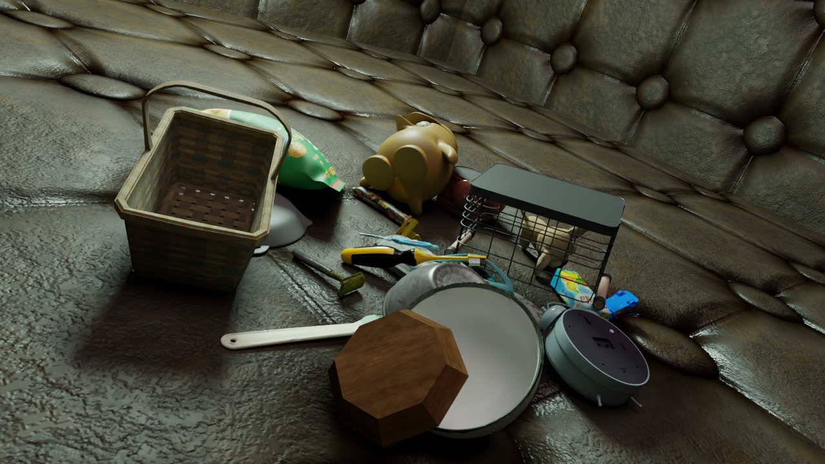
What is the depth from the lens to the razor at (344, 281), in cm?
75.3
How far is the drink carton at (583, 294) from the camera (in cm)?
90.0
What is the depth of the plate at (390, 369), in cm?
53.6
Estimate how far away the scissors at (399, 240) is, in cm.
83.9
